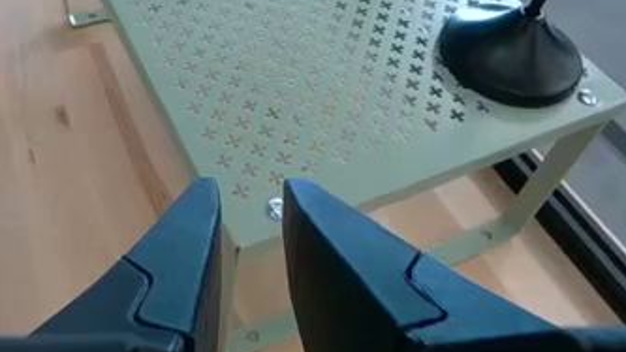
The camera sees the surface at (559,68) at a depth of 30.7 centimetres.
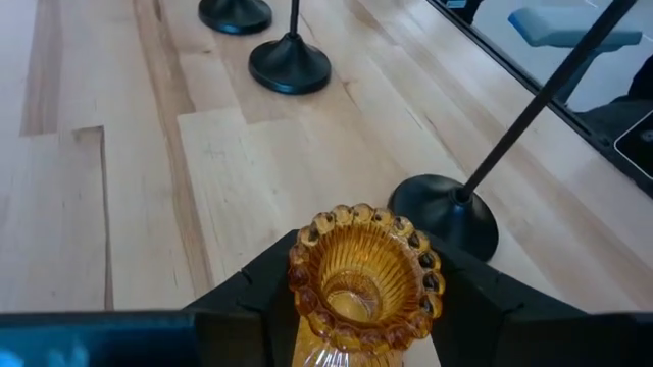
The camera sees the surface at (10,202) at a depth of 16.8 centimetres.
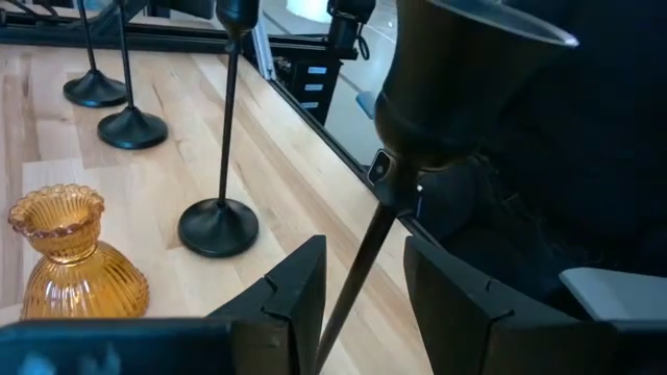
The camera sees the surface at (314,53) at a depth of 71.9 centimetres.
